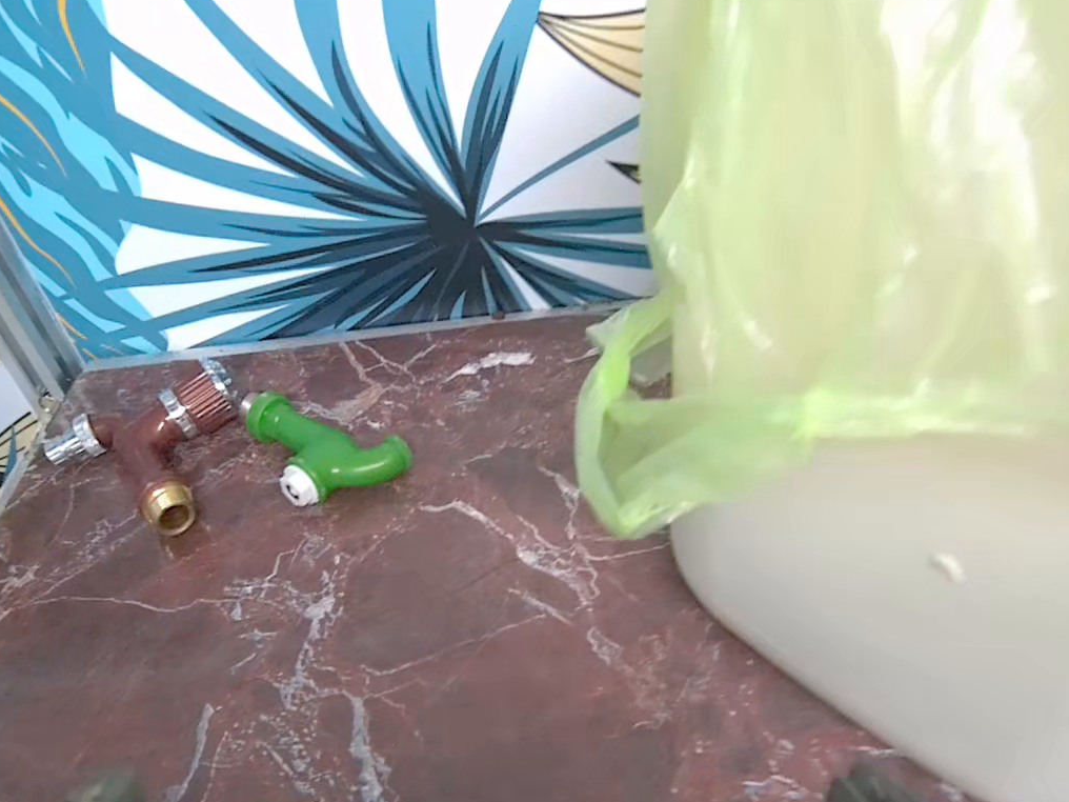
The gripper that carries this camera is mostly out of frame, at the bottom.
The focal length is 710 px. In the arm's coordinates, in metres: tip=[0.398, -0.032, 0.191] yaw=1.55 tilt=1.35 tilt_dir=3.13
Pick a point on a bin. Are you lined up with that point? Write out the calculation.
Bin: at (1061, 640)
Where the gripper would land if lowered vertically: below the image
Error right in the image ≈ 0.144 m
Error up in the image ≈ 0.059 m
Image right, in the arm's axes = (cos(yaw), sin(yaw)) = (cos(1.55), sin(1.55)) = (0.021, 1.000)
Image up, in the arm's axes = (-sin(yaw), cos(yaw)) = (-1.000, 0.021)
Move = error right × image right + error up × image up = 0.144 × (0.021, 1.000) + 0.059 × (-1.000, 0.021) = (-0.056, 0.145) m
Goal = tip + move = (0.398, -0.032) + (-0.056, 0.145) = (0.342, 0.113) m
Distance to move = √((-0.056)² + 0.145²) = 0.155 m
Lined up (within 0.02 m)? 0.155 ≥ 0.02, so no
